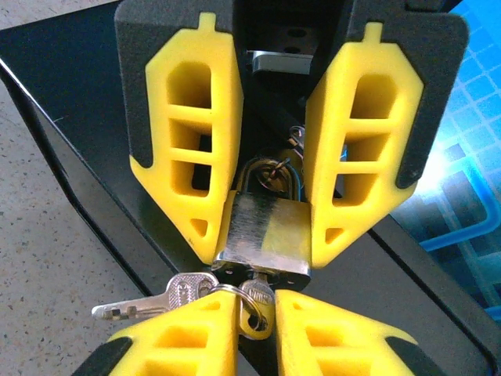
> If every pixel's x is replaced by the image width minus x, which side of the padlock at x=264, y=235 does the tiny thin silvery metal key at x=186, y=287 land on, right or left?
Right
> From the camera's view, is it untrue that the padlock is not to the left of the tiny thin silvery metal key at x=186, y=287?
No
